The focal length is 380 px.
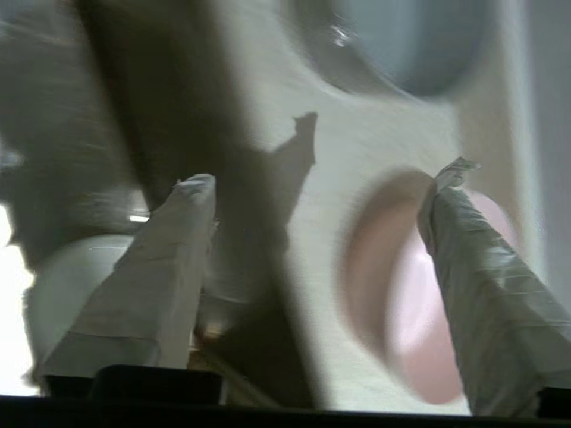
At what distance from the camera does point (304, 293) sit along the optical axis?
218 millimetres

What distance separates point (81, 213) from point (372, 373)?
27.3cm

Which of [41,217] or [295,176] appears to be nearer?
[295,176]

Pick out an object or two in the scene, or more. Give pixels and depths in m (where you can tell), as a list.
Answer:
- counter [353, 148]: 0.227 m
- grey-blue bowl [400, 41]
- pink bowl [407, 297]
- white bowl [62, 292]

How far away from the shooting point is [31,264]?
0.320 metres

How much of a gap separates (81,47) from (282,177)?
22.9cm

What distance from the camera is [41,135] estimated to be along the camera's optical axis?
311 mm

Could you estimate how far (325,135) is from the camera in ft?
0.709

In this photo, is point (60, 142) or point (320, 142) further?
point (60, 142)

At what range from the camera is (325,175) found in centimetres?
21.9

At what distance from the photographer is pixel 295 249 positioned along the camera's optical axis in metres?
0.213

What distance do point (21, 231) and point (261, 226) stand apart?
0.228 m

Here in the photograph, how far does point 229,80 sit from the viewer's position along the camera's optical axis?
0.190 meters

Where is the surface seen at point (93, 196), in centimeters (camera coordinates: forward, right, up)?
(33.8, -17.0, 1.6)

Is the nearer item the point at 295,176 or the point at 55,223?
the point at 295,176

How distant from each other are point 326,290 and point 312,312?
0.051ft

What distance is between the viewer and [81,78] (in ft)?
1.048

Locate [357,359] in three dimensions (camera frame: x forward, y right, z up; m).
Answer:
(0.241, 0.045, -0.092)
